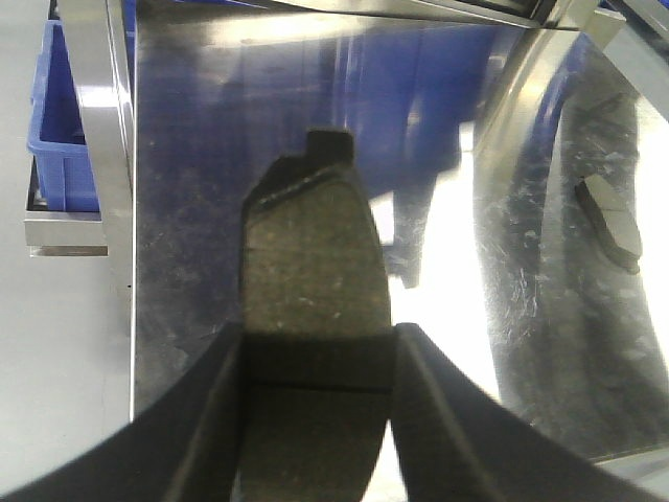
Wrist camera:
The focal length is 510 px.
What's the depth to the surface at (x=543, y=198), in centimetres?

48.9 centimetres

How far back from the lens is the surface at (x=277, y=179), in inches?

4.3 inches

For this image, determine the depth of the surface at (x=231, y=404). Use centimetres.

10.0 centimetres

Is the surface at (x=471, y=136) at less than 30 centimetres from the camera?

no

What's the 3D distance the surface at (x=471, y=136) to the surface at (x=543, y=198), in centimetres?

9.5 centimetres

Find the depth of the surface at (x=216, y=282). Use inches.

14.5 inches

